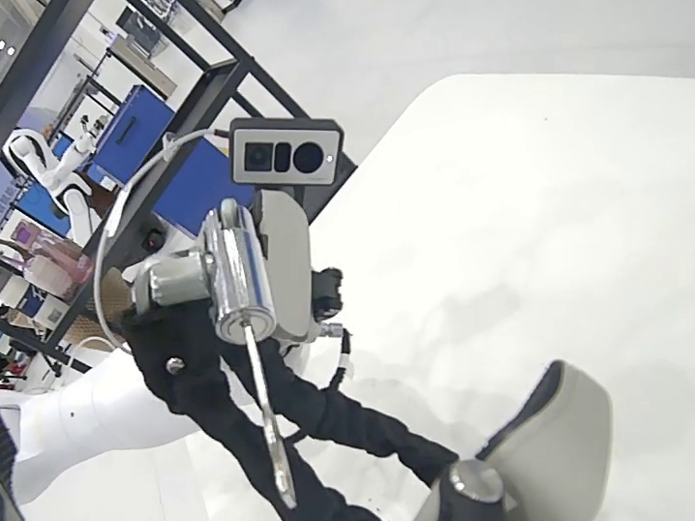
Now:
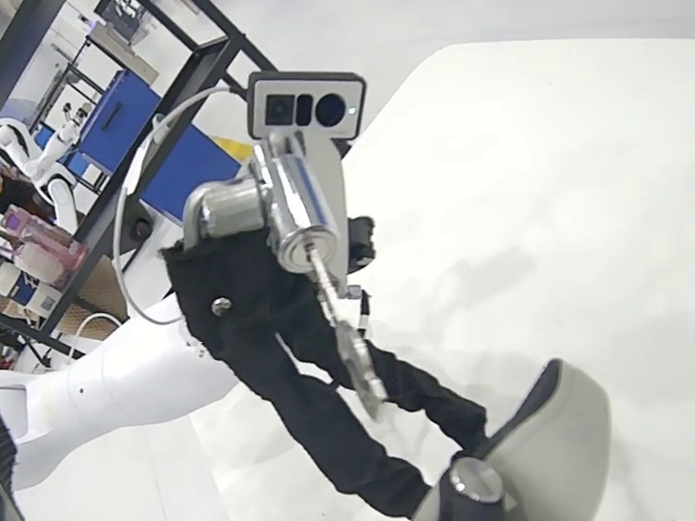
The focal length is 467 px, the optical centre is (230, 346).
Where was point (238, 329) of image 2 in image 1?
[191, 388]
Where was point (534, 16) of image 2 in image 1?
[549, 38]
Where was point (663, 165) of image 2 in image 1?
[653, 208]
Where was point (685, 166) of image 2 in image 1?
[675, 210]
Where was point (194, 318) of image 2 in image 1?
[150, 374]
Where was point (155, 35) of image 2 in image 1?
[172, 50]
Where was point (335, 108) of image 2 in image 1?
[313, 156]
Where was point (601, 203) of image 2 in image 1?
[590, 245]
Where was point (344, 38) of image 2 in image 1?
[359, 54]
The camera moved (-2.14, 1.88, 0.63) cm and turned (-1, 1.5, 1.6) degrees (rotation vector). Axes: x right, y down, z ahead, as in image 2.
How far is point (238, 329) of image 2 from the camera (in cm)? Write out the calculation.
In image 1: (191, 388)
Lens distortion: small
With the camera's turn undone = (191, 388) rotated by (1, -1.5, -1.6) degrees = (180, 381)
Parallax in x = 180 − 238 = -58 px
Pixels from centre = 180 − 230 = -50 px
Depth = (focal length × move right − pixels from centre × move ahead) / parallax = (467 × (-2.14) − (-50) × 0.63) / (-58) = (-999.38 − (-31.5)) / (-58) = -967.88 / (-58) = 16.7 cm
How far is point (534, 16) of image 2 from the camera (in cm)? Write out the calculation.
In image 1: (549, 38)
Lens distortion: too large to triangulate
Depth ≈ 149.8 cm
